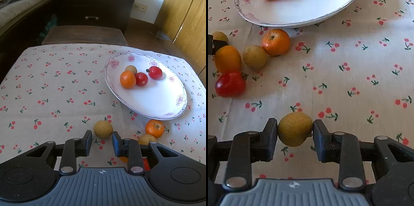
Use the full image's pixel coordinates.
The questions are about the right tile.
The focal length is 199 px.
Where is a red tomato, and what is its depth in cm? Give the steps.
Location: (230, 83)
Edge pixels: (228, 73), (232, 97)
Apparent size = √((232 − 228)² + (97 − 73)²) = 24 px
Real size ≈ 2.7 cm
Distance = focal length × real size / apparent size = 199 × 2.7 / 24 = 22.4 cm
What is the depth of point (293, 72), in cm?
22.8
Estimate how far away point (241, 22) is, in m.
0.29
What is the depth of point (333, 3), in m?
0.26
